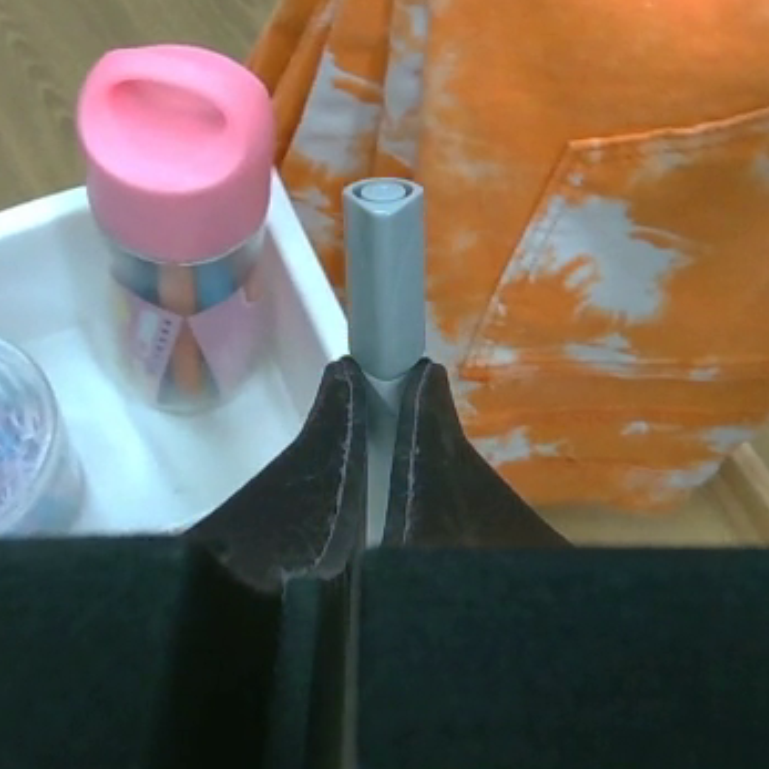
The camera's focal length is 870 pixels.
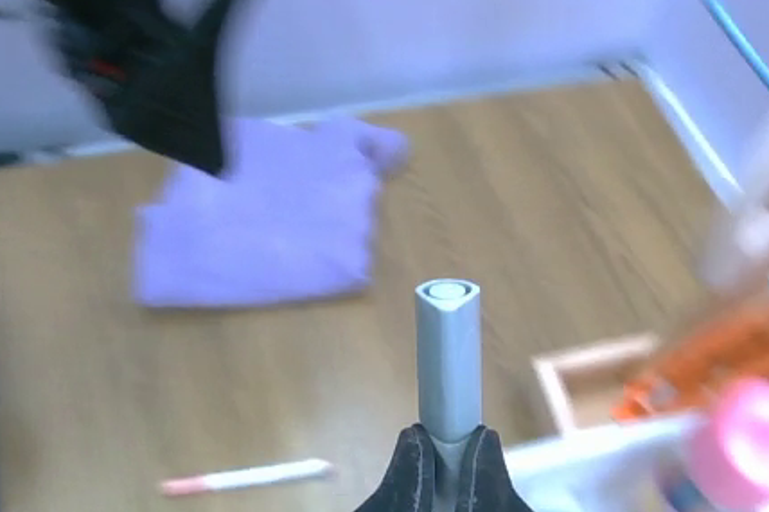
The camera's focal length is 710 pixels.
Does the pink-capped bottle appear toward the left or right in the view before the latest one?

Left.

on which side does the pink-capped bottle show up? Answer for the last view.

Right.

